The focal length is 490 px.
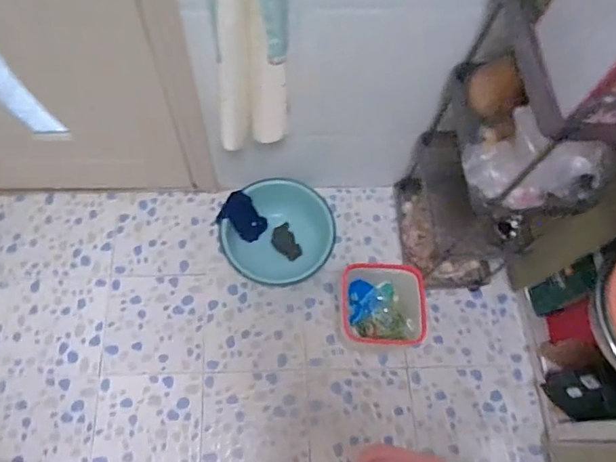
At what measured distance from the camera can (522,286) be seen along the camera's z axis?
4.932 ft

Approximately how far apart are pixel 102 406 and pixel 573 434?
1.256m

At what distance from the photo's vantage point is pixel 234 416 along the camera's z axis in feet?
4.528

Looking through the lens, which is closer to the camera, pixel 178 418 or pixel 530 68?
pixel 530 68

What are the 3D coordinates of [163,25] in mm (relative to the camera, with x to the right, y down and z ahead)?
(-299, -425, 997)

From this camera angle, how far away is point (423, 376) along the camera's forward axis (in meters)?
1.473

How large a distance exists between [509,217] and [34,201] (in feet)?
4.818

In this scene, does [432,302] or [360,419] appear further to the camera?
[432,302]

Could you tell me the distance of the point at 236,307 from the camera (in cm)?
150.8

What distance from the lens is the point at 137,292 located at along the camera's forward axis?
148.1 centimetres

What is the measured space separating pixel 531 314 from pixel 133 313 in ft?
3.848

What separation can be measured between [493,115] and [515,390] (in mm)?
844

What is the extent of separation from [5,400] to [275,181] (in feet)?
3.320

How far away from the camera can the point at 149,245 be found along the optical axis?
1.562m

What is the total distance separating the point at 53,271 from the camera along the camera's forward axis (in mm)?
1499

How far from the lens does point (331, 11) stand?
4.454ft

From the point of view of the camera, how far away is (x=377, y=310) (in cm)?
133.0

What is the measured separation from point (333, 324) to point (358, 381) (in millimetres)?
181

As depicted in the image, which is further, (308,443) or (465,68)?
(308,443)

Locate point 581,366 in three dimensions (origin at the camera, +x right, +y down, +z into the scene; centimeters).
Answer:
(65.5, 32.5, 122.7)

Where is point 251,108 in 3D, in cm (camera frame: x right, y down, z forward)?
(-12.8, -27.8, 110.2)

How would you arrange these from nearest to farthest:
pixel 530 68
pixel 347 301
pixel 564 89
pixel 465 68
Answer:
pixel 564 89 < pixel 530 68 < pixel 465 68 < pixel 347 301

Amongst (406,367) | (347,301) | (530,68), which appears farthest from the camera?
(406,367)
